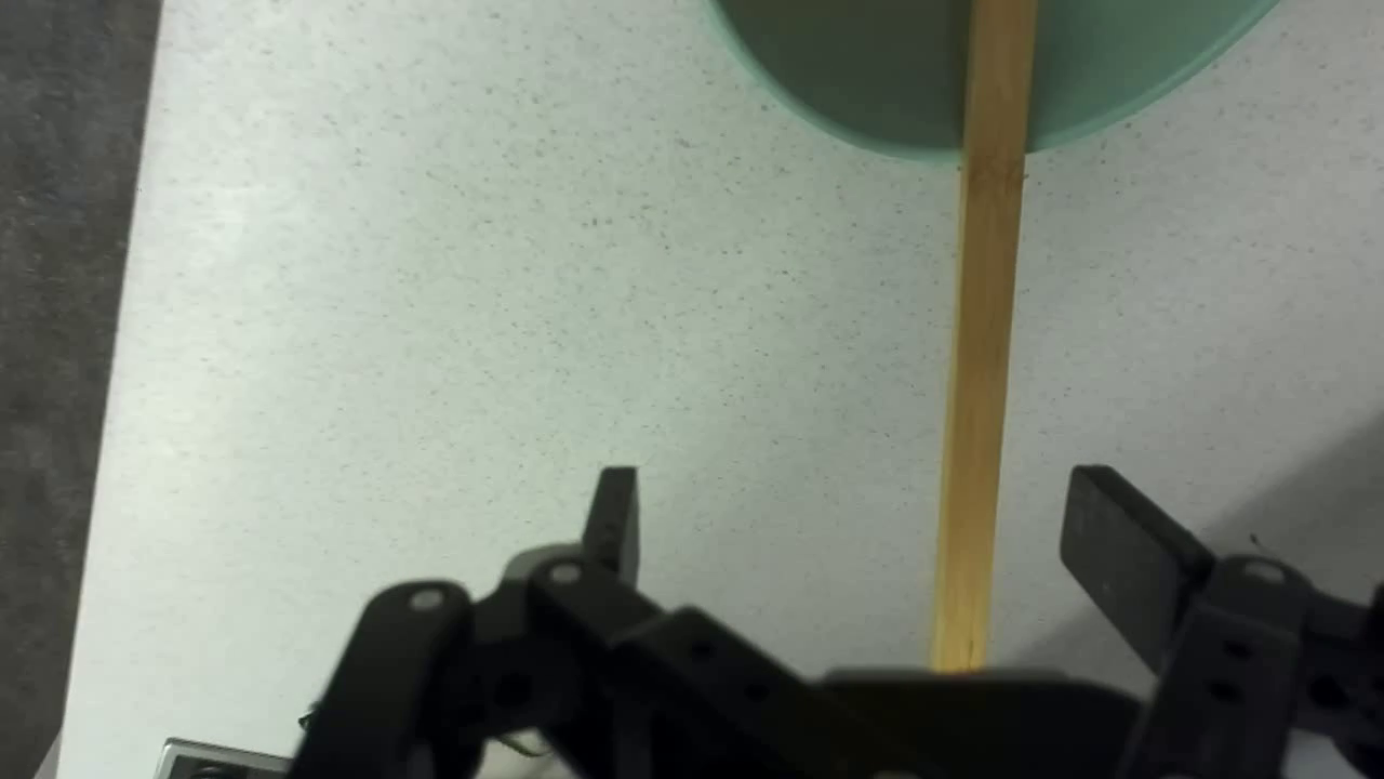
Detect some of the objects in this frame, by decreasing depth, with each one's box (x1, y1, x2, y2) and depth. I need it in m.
- green bowl: [713, 0, 1275, 159]; 0.228 m
- wooden stick: [931, 0, 1037, 671]; 0.201 m

